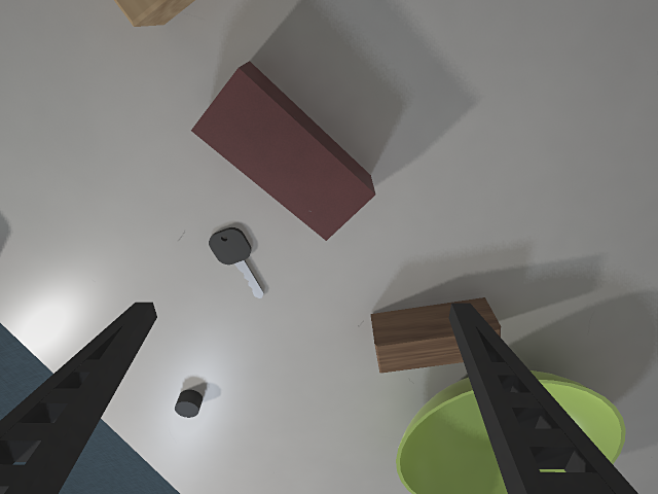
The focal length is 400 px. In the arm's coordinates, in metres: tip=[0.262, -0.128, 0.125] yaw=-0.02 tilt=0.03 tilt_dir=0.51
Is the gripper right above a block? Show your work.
Block: at (285, 151)
Where the gripper would land: (314, 166)
Error right in the picture ≈ -0.015 m
Error up in the picture ≈ 0.007 m
Picture right, in the arm's axes = (cos(yaw), sin(yaw)) = (cos(-0.02), sin(-0.02)) = (1.000, -0.020)
Picture up, in the arm's axes = (-sin(yaw), cos(yaw)) = (0.020, 1.000)
Move = error right × picture right + error up × picture up = -0.015 × (1.000, -0.020) + 0.007 × (0.020, 1.000) = (-0.015, 0.007) m
Goal = tip + move = (0.262, -0.128) + (-0.015, 0.007) = (0.247, -0.121) m
Distance to move = √((-0.015)² + 0.007²) = 0.017 m
Lined up (within 0.02 m)? 0.017 < 0.02, so yes
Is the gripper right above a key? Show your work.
Key: at (234, 254)
Where the gripper would land: (314, 166)
Error right in the picture ≈ -0.055 m
Error up in the picture ≈ -0.068 m
Picture right, in the arm's axes = (cos(yaw), sin(yaw)) = (cos(-0.02), sin(-0.02)) = (1.000, -0.020)
Picture up, in the arm's axes = (-sin(yaw), cos(yaw)) = (0.020, 1.000)
Move = error right × picture right + error up × picture up = -0.055 × (1.000, -0.020) + (-0.068) × (0.020, 1.000) = (-0.056, -0.067) m
Goal = tip + move = (0.262, -0.128) + (-0.056, -0.067) = (0.206, -0.195) m
Distance to move = √((-0.056)² + (-0.067)²) = 0.087 m
Lined up (within 0.02 m)? 0.087 ≥ 0.02, so no
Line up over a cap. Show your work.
Cap: at (188, 403)
Where the gripper would land: (314, 166)
Error right in the picture ≈ -0.108 m
Error up in the picture ≈ -0.201 m
Picture right, in the arm's axes = (cos(yaw), sin(yaw)) = (cos(-0.02), sin(-0.02)) = (1.000, -0.020)
Picture up, in the arm's axes = (-sin(yaw), cos(yaw)) = (0.020, 1.000)
Move = error right × picture right + error up × picture up = -0.108 × (1.000, -0.020) + (-0.201) × (0.020, 1.000) = (-0.112, -0.199) m
Goal = tip + move = (0.262, -0.128) + (-0.112, -0.199) = (0.150, -0.327) m
Distance to move = √((-0.112)² + (-0.199)²) = 0.228 m
Lined up before moving (within 0.02 m)? 0.228 ≥ 0.02, so no
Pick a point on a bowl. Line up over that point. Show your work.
Bowl: at (465, 445)
Where the gripper would land: (314, 166)
Error right in the picture ≈ 0.125 m
Error up in the picture ≈ -0.269 m
Picture right, in the arm's axes = (cos(yaw), sin(yaw)) = (cos(-0.02), sin(-0.02)) = (1.000, -0.020)
Picture up, in the arm's axes = (-sin(yaw), cos(yaw)) = (0.020, 1.000)
Move = error right × picture right + error up × picture up = 0.125 × (1.000, -0.020) + (-0.269) × (0.020, 1.000) = (0.120, -0.272) m
Goal = tip + move = (0.262, -0.128) + (0.120, -0.272) = (0.382, -0.400) m
Distance to move = √(0.120² + (-0.272)²) = 0.297 m
Lined up before moving (within 0.02 m)? 0.297 ≥ 0.02, so no
